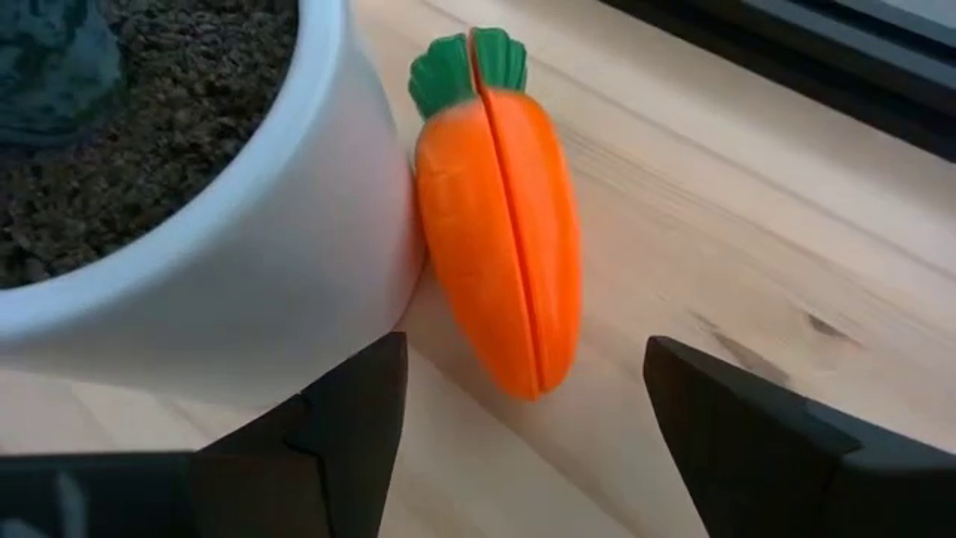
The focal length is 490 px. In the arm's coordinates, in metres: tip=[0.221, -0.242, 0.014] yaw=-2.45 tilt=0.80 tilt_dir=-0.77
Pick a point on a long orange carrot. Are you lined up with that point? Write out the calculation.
Long orange carrot: at (496, 199)
Where the gripper would land if lowered vertically: (520, 357)
Gap right in the image ≈ -0.003 m
Gap up in the image ≈ 0.029 m
Image right, in the arm's axes = (cos(yaw), sin(yaw)) = (cos(-2.45), sin(-2.45)) = (-0.770, -0.638)
Image up, in the arm's axes = (-sin(yaw), cos(yaw)) = (0.638, -0.770)
Move = gap right · image right + gap up · image up = -0.003 · (-0.770, -0.638) + 0.029 · (0.638, -0.770) = (0.021, -0.020) m
Target = tip + move = (0.221, -0.242) + (0.021, -0.020) = (0.242, -0.262) m
Length of the move = √(0.021² + (-0.020)²) = 0.029 m
Lined up (within 0.02 m)? 0.029 ≥ 0.02, so no
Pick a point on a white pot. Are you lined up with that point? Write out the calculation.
White pot: at (227, 308)
Where the gripper would land if lowered vertically: (520, 357)
Gap right in the image ≈ -0.042 m
Gap up in the image ≈ -0.004 m
Image right, in the arm's axes = (cos(yaw), sin(yaw)) = (cos(-2.45), sin(-2.45)) = (-0.770, -0.638)
Image up, in the arm's axes = (-sin(yaw), cos(yaw)) = (0.638, -0.770)
Move = gap right · image right + gap up · image up = -0.042 · (-0.770, -0.638) + (-0.004) · (0.638, -0.770) = (0.030, 0.030) m
Target = tip + move = (0.221, -0.242) + (0.030, 0.030) = (0.251, -0.212) m
Length of the move = √(0.030² + 0.030²) = 0.042 m
Lined up (within 0.02 m)? 0.042 ≥ 0.02, so no
